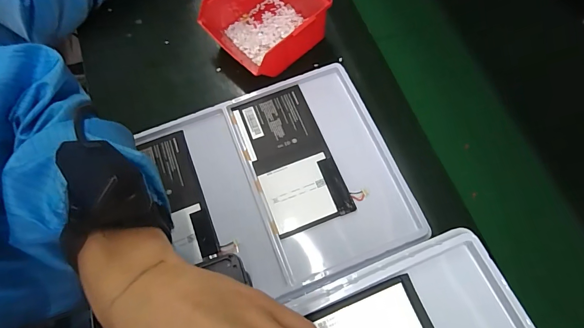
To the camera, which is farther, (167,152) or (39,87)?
(167,152)

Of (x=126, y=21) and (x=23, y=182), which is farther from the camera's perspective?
(x=126, y=21)

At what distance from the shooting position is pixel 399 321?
1.319 feet

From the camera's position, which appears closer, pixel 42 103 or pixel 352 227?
pixel 42 103

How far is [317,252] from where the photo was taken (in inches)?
15.01

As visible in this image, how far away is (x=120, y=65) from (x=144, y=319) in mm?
409

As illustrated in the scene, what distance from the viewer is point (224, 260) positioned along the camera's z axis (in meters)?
0.251

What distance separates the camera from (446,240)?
0.900ft

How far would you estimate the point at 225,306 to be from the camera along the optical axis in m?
0.189

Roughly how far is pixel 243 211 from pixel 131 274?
0.198 meters

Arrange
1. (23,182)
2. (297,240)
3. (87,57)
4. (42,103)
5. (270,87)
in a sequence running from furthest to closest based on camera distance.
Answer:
(87,57) → (270,87) → (297,240) → (42,103) → (23,182)

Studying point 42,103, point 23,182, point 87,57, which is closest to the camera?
point 23,182

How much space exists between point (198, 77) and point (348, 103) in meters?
0.209

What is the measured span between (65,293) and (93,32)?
388 millimetres

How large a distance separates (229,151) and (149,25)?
0.820 ft

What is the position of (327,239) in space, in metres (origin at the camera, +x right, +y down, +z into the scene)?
(0.039, 0.083, 0.385)

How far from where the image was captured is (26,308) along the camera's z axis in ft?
0.844

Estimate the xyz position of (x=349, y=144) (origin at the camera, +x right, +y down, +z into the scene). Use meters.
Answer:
(0.068, -0.023, 0.417)

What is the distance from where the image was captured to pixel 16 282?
0.257 metres

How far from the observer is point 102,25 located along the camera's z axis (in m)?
0.518

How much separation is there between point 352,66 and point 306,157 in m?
0.151

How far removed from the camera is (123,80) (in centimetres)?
47.9

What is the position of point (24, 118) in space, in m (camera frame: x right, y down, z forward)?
(-0.208, -0.035, 0.273)
